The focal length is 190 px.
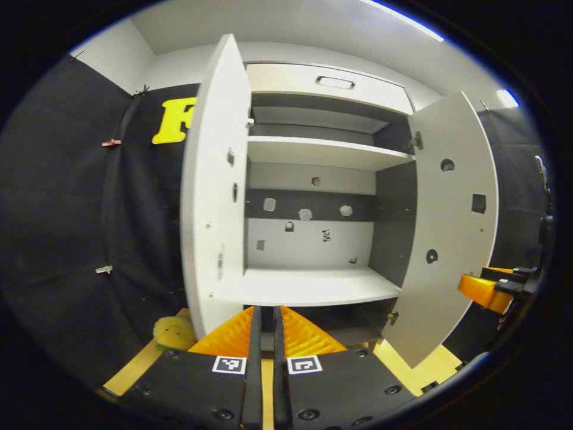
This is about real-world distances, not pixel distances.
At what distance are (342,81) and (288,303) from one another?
2.271 ft

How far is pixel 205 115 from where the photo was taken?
15.9 centimetres

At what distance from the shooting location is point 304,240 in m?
0.696

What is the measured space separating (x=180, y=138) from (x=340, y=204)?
735 mm

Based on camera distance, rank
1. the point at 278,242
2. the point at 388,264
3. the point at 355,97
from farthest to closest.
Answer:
1. the point at 278,242
2. the point at 388,264
3. the point at 355,97

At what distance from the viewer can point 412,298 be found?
1.250 ft

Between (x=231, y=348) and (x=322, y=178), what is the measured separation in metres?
0.669

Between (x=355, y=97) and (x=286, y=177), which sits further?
(x=286, y=177)

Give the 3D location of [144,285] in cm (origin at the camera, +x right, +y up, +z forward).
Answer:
(-65.7, -37.9, 65.8)

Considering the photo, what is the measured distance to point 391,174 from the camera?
0.550 m

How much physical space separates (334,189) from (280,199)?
20.7 cm

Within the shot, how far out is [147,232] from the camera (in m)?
0.650

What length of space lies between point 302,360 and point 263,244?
63.2 cm

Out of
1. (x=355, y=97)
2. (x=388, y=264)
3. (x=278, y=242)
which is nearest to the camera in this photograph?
(x=355, y=97)

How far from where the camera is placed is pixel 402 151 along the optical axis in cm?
48.1

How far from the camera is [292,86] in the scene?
1.265ft

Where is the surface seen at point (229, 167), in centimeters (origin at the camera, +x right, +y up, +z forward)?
(-8.5, 8.2, 27.1)

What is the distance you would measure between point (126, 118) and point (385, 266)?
132.9 centimetres

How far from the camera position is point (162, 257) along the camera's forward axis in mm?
671

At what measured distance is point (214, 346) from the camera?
0.224ft

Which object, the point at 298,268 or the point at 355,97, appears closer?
the point at 355,97

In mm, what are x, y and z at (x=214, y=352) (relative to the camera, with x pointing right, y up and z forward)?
(-32, -74, 63)

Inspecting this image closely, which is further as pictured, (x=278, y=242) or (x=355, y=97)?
(x=278, y=242)
